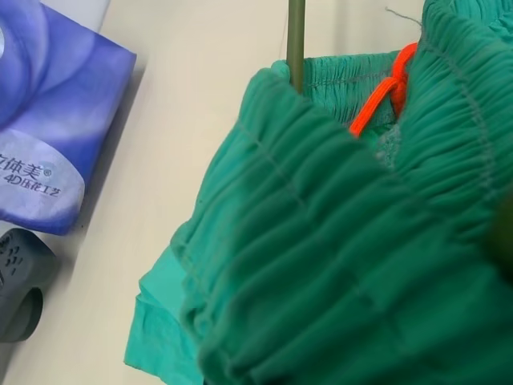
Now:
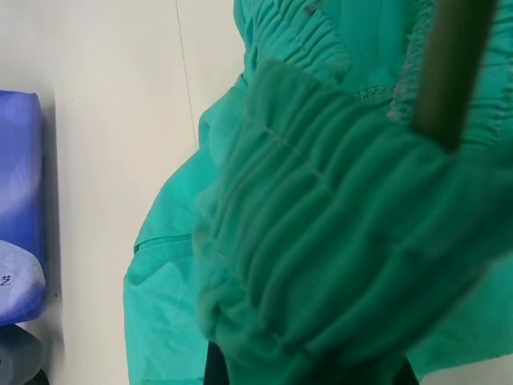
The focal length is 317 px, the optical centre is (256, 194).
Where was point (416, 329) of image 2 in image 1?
on the gripper
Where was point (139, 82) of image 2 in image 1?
[229, 69]
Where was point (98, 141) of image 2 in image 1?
[173, 107]
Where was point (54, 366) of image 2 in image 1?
[53, 290]
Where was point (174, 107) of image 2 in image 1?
hidden
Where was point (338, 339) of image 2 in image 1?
on the gripper
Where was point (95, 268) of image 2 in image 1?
[129, 211]
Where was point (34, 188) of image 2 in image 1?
[106, 126]
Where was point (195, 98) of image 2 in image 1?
hidden
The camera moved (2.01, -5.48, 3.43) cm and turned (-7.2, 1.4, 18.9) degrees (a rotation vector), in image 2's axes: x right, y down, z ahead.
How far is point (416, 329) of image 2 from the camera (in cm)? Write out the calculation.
Same point in image 1: it moves with the camera, so can't triangulate
Estimated depth ≈ 7.3 cm
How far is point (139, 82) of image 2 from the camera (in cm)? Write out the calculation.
Same point in image 1: (229, 69)
Lens distortion: small
With the camera's turn undone = (229, 69) rotated by (7.2, -1.4, -18.9) degrees = (171, 39)
Disparity in y = 39 - 82 = -43 px
Pixels from centre = 39 - 194 = -155 px
Depth = (focal length * move down - pixels from centre * move ahead) / disparity = (317 * (-5.48) - (-155) * 3.43) / (-43) = (-1737.16 - (-531.65)) / (-43) = -1205.51 / (-43) = 28.0 cm
